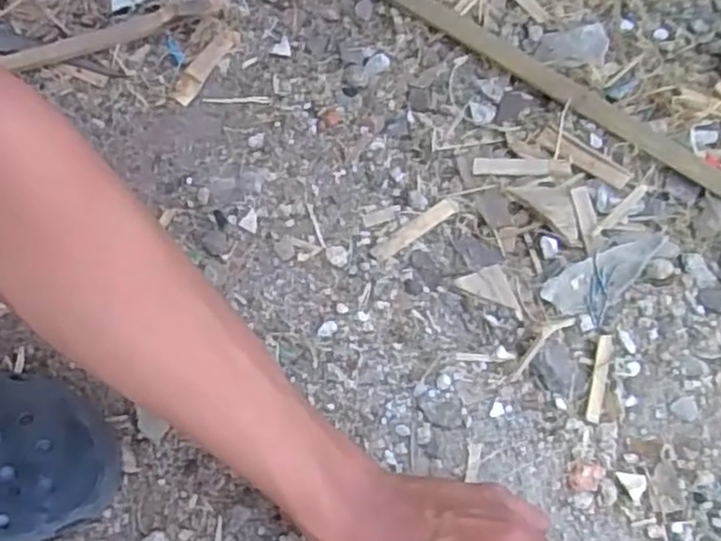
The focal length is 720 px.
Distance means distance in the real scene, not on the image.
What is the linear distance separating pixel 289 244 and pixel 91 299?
0.230m

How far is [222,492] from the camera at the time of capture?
1.524 ft

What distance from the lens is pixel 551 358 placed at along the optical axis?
0.489 m

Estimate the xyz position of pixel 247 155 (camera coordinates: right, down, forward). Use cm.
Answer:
(-8.7, -8.9, 55.6)

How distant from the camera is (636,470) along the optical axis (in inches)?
18.43

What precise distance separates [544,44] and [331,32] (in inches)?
6.93

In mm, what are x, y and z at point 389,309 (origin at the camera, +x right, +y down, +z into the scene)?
(21, 28, 516)

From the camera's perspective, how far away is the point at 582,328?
0.501 meters

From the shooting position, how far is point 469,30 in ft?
1.953

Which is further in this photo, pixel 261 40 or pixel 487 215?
pixel 261 40

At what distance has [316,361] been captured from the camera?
49.7 cm

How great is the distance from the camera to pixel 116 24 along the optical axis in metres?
0.582

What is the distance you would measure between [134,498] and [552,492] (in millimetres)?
267

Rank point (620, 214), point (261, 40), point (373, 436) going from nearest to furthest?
1. point (373, 436)
2. point (620, 214)
3. point (261, 40)

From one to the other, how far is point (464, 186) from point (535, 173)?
0.178 feet

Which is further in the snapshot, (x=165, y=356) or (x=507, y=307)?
(x=507, y=307)

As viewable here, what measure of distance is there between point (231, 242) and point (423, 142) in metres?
0.171

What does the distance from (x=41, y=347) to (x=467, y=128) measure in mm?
356

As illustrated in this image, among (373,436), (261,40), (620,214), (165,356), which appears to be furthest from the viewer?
(261,40)

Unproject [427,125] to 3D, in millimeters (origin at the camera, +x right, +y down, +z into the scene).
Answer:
(53, -115, 575)

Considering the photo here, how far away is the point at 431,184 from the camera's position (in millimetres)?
557

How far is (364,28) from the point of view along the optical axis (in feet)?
2.012

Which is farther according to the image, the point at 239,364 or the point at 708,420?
the point at 708,420
